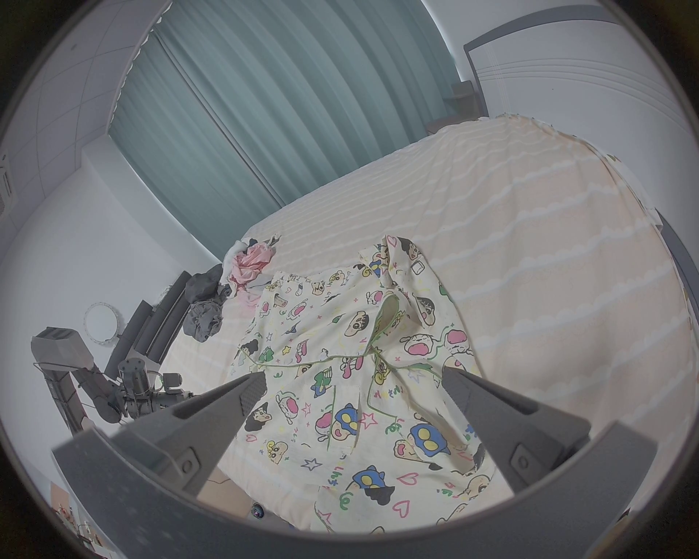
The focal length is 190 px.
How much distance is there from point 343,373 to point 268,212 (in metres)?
1.866

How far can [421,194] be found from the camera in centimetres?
48.1

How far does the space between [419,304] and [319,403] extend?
0.699 feet

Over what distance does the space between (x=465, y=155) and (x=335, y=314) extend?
20.52 inches

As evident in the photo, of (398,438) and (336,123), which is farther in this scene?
(336,123)

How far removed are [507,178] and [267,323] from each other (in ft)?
2.013

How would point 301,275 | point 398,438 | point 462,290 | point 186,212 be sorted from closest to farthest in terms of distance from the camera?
point 398,438, point 462,290, point 301,275, point 186,212

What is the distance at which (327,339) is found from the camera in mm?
326

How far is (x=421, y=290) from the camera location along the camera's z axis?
0.288m

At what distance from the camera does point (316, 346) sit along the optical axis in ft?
1.074

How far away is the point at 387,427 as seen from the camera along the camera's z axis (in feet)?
0.628

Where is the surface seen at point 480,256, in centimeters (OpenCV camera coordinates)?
(20.6, -3.6, 25.8)

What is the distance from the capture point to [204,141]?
1.196m

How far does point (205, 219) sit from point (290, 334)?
7.980 ft

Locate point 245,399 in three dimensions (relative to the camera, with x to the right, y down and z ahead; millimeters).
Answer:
(-47, 54, 70)

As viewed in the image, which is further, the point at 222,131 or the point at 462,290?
the point at 222,131

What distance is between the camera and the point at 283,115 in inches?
41.99

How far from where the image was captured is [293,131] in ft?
3.804

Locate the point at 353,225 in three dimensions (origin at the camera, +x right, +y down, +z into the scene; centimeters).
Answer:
(1.5, -17.1, 58.2)

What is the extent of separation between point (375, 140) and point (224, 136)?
127.3 cm

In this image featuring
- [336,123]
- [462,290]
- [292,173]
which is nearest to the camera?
[462,290]

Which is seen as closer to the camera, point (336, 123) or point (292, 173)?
point (336, 123)

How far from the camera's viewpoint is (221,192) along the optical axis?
1617 mm
